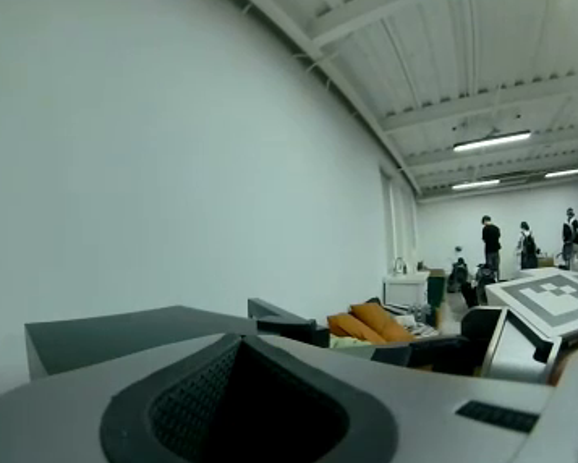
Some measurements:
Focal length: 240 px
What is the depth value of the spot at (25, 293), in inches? 15.6 inches
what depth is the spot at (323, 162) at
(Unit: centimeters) 184.0 centimeters
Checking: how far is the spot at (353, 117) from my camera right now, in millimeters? 2661 millimeters
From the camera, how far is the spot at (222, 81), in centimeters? 101.9 centimeters
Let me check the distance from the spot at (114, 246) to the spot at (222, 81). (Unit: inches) 35.5 inches
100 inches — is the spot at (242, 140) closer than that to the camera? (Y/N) Y
